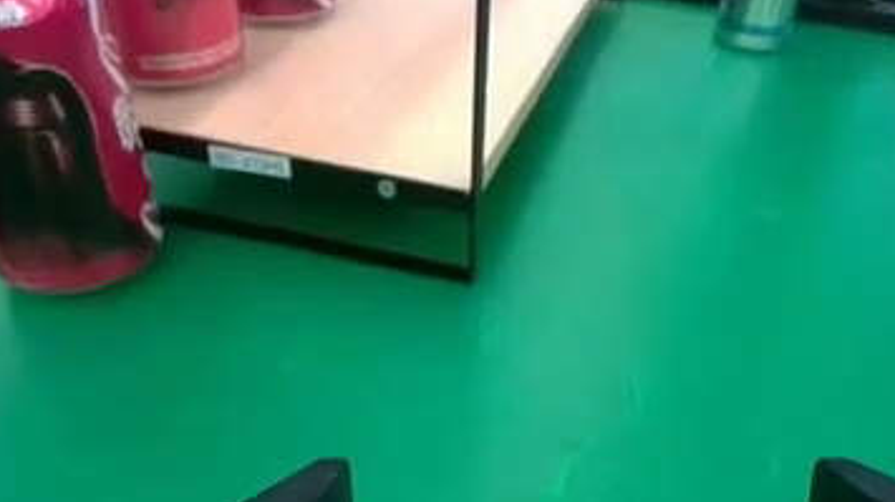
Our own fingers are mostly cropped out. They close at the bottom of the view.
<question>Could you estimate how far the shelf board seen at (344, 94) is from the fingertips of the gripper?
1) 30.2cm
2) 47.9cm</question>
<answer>1</answer>
